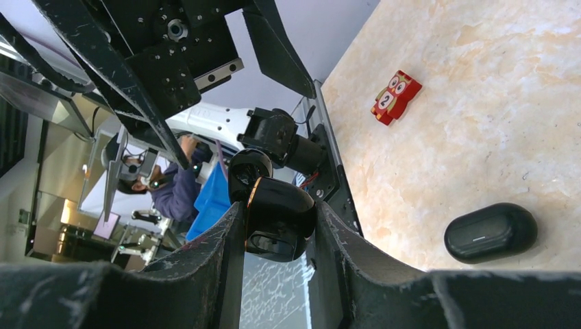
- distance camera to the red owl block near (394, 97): 40.4 centimeters
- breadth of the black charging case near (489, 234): 3.7 centimeters
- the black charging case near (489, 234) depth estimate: 21.7 centimeters
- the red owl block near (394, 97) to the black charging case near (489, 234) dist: 23.7 centimeters
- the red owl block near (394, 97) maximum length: 6.9 centimeters
